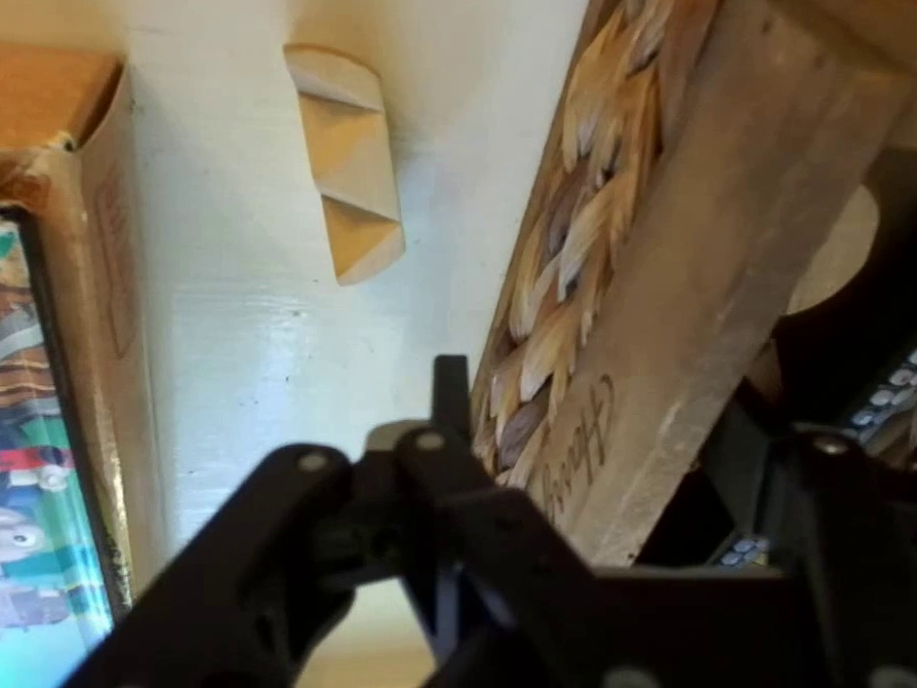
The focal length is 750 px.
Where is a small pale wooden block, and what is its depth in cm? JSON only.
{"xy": [340, 93], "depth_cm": 19.6}
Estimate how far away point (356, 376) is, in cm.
29.0
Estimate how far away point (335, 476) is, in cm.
11.4
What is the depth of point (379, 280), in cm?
26.1
